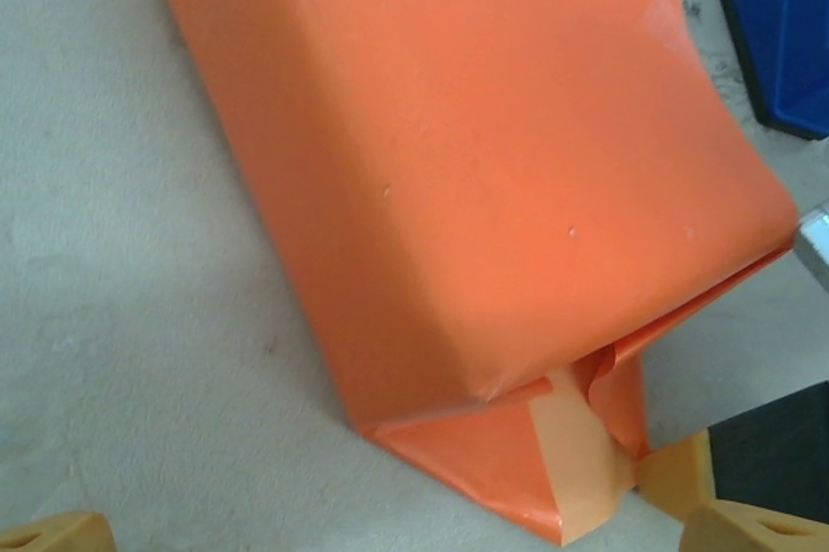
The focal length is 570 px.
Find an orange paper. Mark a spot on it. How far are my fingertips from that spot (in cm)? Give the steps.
Where the fingertips would meet: at (392, 531), depth ~ 9.4 cm
Orange paper: at (504, 175), depth ~ 13.9 cm
Forward = object depth - fingertip depth = 13.9 - 9.4 = 4.5 cm
Right of the fingertips ~ 2.8 cm
Down from the fingertips ~ -7.1 cm
Total distance = sqrt(forward**2 + right**2 + down**2) = sqrt(4.5**2 + 2.8**2 + (-7.1)**2) = 8.9 cm
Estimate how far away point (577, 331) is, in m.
0.13
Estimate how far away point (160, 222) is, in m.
0.18
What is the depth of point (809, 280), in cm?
31.6
